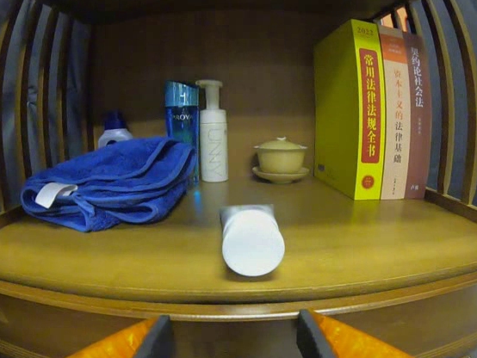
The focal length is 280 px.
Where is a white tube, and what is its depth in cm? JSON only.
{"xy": [252, 238], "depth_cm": 17.5}
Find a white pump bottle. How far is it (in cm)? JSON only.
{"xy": [213, 133], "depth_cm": 45.4}
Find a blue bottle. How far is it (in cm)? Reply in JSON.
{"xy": [181, 112], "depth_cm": 41.4}
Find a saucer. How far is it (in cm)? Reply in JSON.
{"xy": [280, 179], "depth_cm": 44.3}
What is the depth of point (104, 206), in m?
0.254
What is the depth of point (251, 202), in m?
0.345
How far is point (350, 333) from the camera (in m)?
0.115
